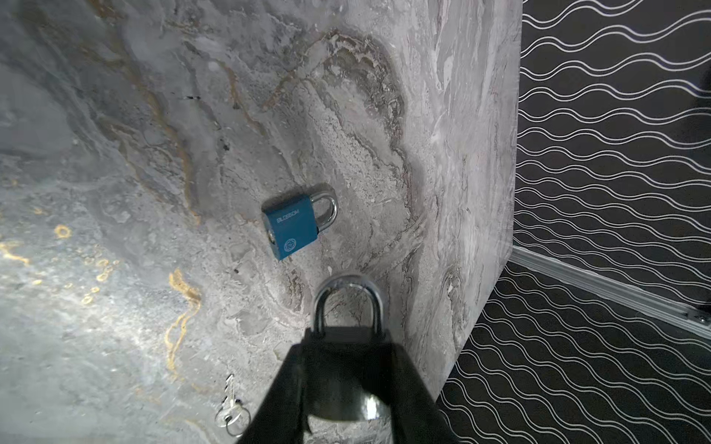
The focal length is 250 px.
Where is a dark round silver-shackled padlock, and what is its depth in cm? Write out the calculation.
Position in the image: (341, 350)
Endpoints: (304, 346), (383, 346)
Size in pixels = 383 - 304 = 79 px
True size: about 2.6 cm
Depth = focal length * true size / size in pixels = 250 * 2.6 / 79 = 8.2 cm
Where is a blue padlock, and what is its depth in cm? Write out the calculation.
Position in the image: (292, 227)
Endpoints: (293, 198), (311, 241)
Size in pixels = sqrt((311 - 293)^2 + (241 - 198)^2) = 47 px
True size: about 3.6 cm
Depth = focal length * true size / size in pixels = 250 * 3.6 / 47 = 19.1 cm
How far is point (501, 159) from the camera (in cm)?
48.8
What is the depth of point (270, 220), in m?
0.167
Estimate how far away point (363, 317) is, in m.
0.298
